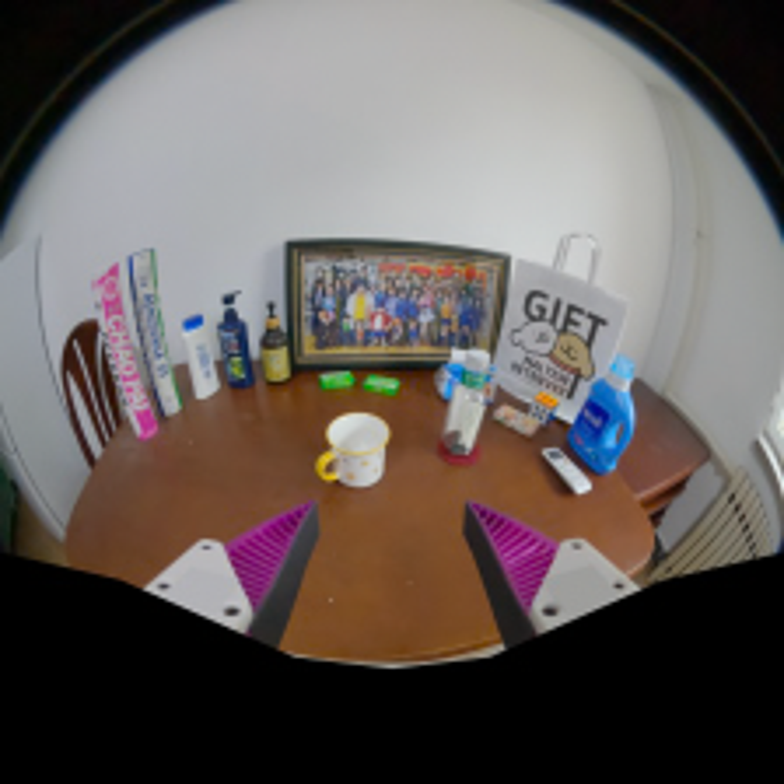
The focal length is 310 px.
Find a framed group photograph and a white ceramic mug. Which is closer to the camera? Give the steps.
Framed group photograph: pixel (397, 302), depth ~ 77.1 cm
White ceramic mug: pixel (355, 449), depth ~ 43.3 cm
Depths: 43.3 < 77.1
Answer: white ceramic mug
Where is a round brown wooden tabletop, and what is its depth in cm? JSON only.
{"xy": [351, 526], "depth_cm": 41.9}
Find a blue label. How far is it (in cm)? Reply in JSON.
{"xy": [603, 425], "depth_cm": 51.3}
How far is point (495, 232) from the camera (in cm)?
75.9
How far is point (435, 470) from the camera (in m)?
0.533
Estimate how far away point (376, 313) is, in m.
0.772
